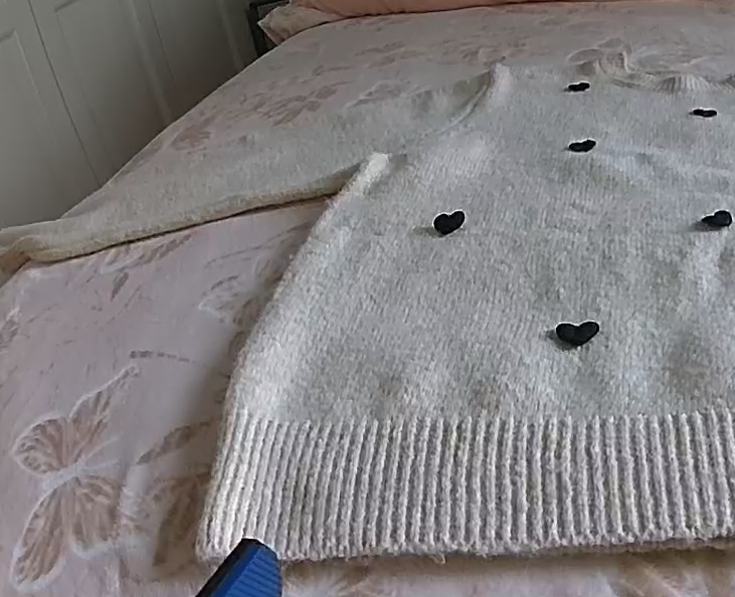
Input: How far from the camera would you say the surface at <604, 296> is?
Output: 288 millimetres
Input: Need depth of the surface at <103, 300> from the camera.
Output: 427 millimetres
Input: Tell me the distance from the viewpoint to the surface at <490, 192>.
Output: 395 millimetres
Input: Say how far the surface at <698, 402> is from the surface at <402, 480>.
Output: 123 millimetres
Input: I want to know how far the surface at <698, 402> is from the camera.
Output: 219 millimetres
